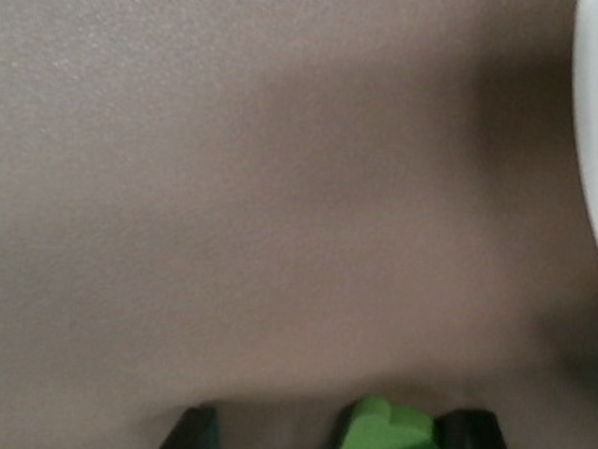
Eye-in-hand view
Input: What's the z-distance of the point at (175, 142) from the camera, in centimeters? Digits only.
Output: 14.5
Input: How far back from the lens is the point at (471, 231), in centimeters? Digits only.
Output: 13.9
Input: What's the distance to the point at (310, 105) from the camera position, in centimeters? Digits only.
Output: 13.8
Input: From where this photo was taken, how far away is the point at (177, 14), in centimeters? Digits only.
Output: 13.8
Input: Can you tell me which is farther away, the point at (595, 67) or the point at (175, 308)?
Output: point at (175, 308)
